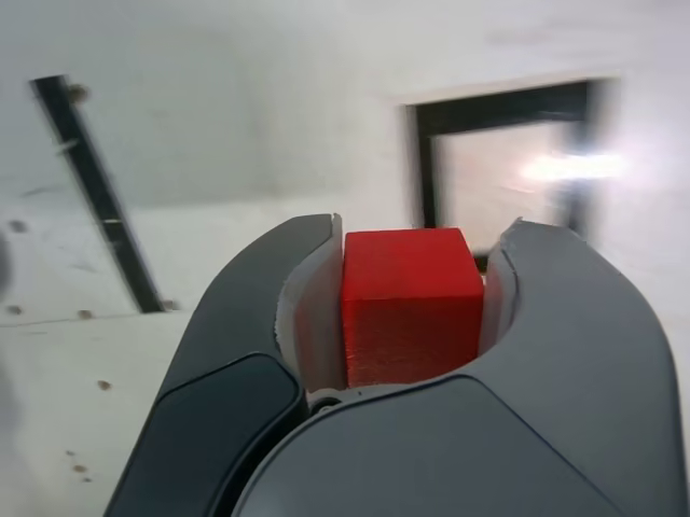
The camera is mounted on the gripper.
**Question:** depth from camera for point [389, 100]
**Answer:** 0.211 metres.

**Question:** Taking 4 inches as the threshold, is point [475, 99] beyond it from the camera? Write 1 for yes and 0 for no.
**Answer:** 1

